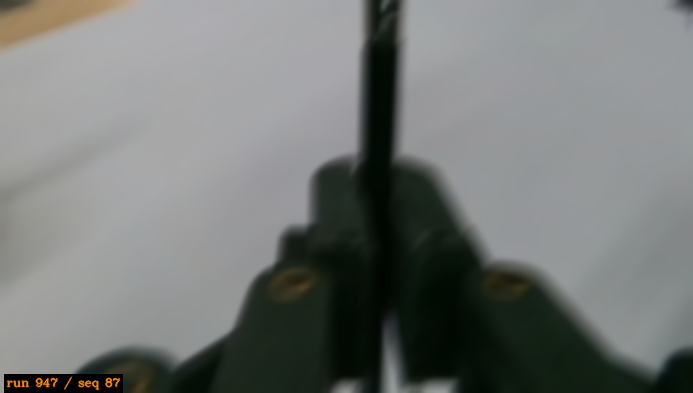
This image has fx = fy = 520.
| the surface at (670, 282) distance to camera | 25 centimetres |
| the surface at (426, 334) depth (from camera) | 8 centimetres |
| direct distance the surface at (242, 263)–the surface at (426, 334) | 17 centimetres |
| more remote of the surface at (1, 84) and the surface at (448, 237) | The surface at (1, 84) |
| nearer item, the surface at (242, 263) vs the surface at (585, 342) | The surface at (585, 342) |
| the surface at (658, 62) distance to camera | 36 centimetres |
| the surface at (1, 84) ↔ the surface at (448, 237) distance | 36 centimetres |
